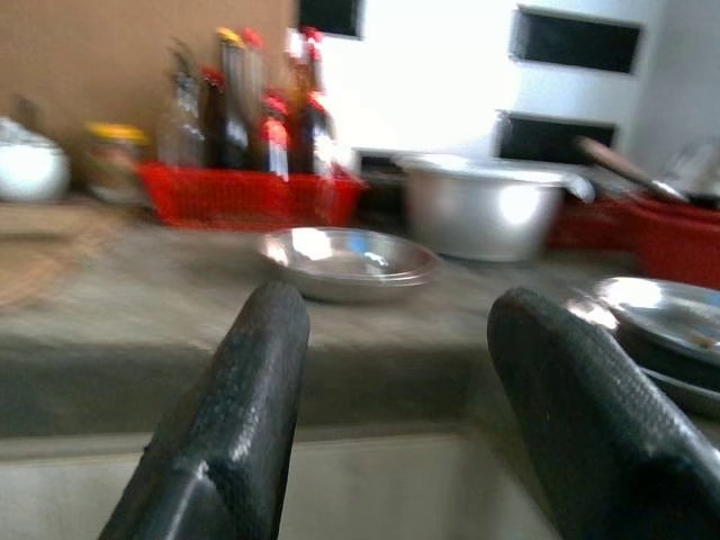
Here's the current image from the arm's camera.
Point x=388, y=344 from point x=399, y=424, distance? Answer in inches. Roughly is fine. 3 inches
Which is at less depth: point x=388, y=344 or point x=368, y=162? Point x=388, y=344
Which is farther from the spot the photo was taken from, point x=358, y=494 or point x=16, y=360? Point x=358, y=494
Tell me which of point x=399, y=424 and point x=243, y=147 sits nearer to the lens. Point x=399, y=424
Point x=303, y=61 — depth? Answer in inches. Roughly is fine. 25 inches
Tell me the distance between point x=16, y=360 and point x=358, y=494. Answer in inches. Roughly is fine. 11 inches
